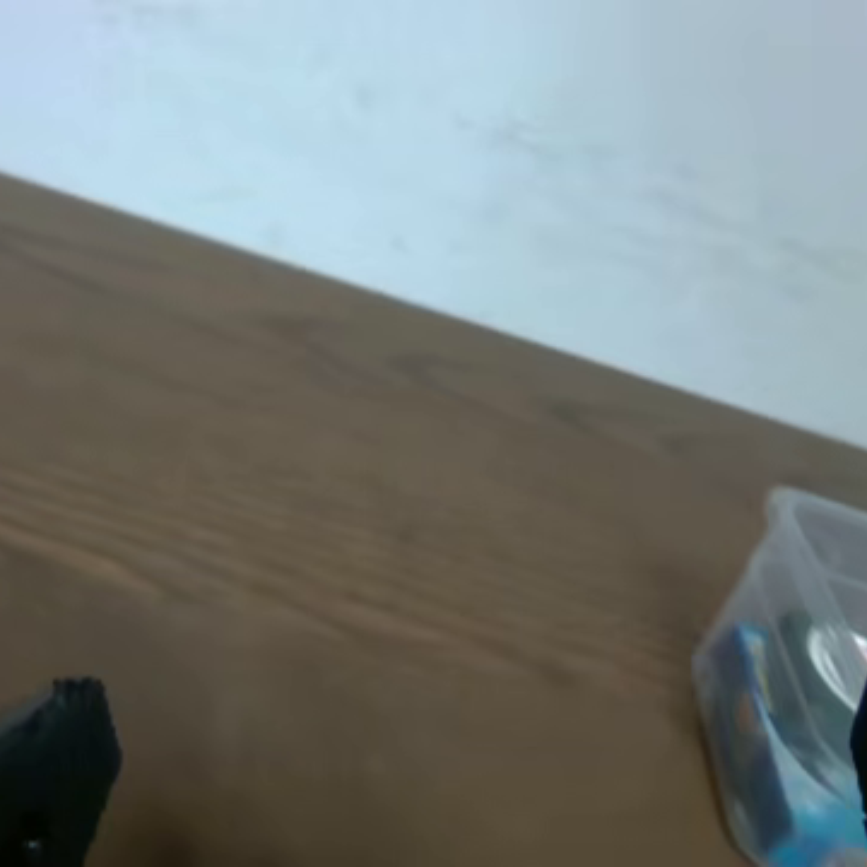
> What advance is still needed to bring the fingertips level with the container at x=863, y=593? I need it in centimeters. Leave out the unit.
22.8
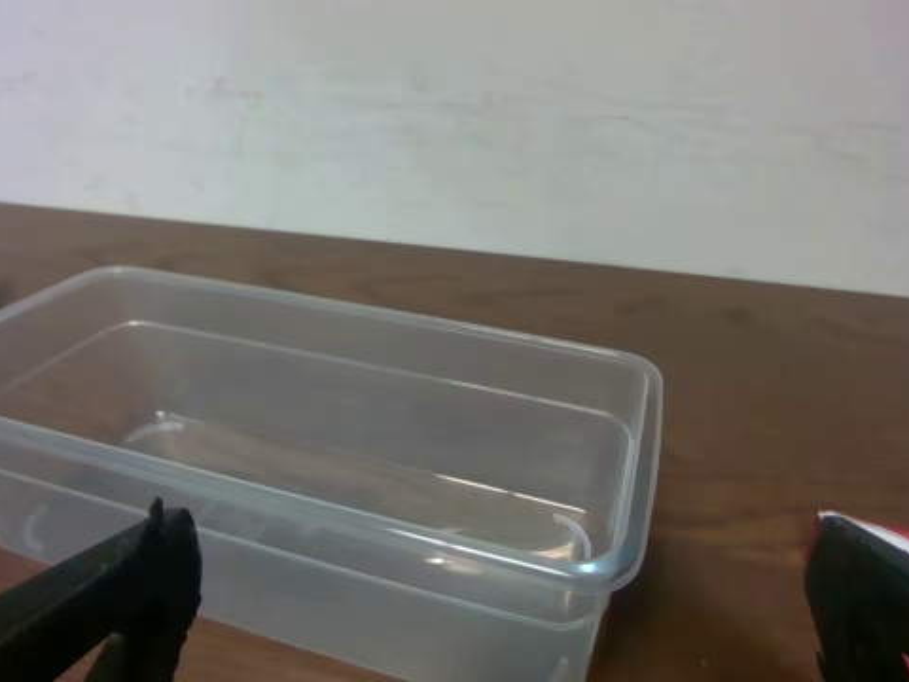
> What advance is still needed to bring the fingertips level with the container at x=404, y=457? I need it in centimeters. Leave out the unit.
21.7
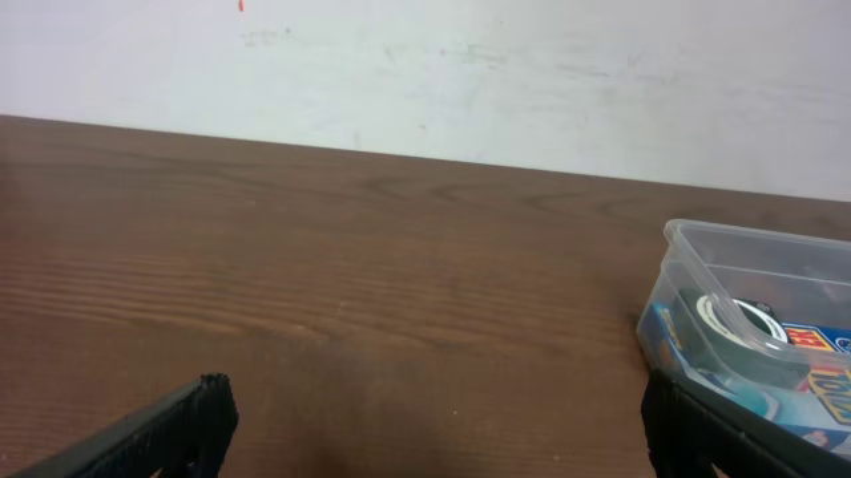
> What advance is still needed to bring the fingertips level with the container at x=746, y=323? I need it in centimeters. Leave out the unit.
12.3
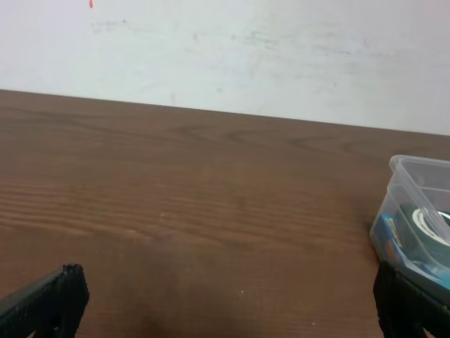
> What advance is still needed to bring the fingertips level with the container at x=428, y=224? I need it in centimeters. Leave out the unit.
13.7
